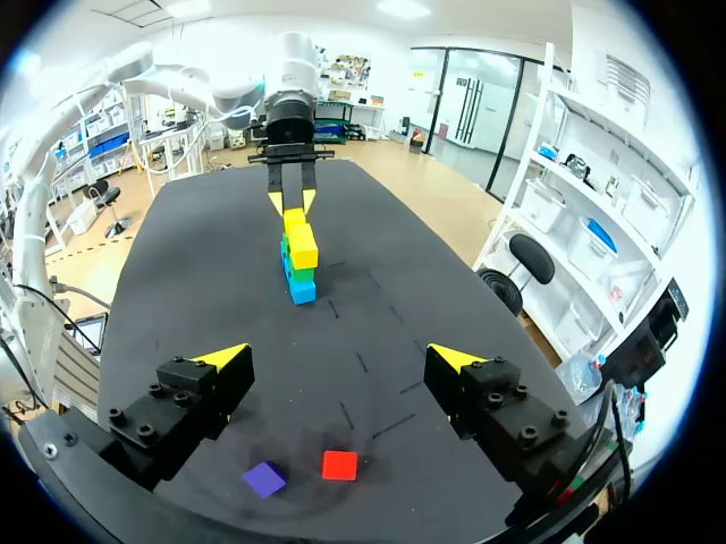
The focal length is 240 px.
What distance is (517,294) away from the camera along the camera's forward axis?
99.4 centimetres

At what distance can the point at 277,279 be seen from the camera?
14.40 inches

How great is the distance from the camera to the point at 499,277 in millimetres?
1056

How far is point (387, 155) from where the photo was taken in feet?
11.870

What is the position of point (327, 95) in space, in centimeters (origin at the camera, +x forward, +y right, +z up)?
(351.7, -37.7, 304.1)

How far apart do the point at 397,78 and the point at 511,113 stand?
2527mm

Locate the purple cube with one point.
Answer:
(263, 479)

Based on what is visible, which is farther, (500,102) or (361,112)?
(361,112)

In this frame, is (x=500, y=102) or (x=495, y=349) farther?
(x=500, y=102)

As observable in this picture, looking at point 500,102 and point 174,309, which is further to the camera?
point 500,102

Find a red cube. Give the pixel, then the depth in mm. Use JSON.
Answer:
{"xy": [338, 465], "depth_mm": 161}

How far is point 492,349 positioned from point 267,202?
555mm

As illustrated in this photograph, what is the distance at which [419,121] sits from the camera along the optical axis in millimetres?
4082

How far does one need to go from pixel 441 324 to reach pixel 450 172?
3.887m

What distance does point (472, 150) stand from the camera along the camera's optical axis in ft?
10.708

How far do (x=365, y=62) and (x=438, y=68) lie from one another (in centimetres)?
138.8

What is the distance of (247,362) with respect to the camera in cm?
9.9

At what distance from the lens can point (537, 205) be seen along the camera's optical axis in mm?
1057

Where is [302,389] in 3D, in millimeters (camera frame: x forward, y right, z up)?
(245, -53, -143)
